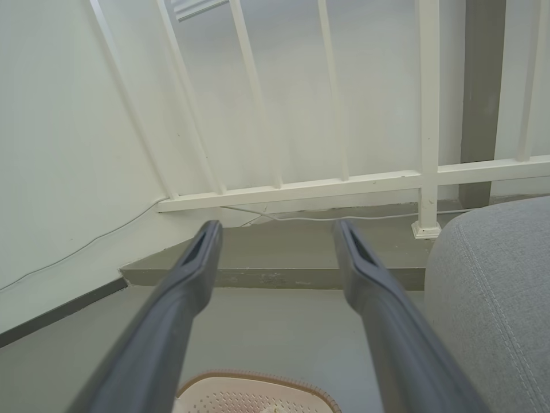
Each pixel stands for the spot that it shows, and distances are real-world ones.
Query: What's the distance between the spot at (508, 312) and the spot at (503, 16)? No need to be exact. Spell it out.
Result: Seven hundred seventy-four millimetres.
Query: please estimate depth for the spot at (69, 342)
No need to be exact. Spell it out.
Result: Eight hundred twenty-one millimetres.
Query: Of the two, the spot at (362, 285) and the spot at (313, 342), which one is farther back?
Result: The spot at (313, 342).
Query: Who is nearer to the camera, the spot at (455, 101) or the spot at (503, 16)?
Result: The spot at (503, 16).
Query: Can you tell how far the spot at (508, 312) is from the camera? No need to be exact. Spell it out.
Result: Two hundred sixty-four millimetres.
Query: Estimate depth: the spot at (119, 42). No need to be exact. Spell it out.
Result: Eight hundred six millimetres.
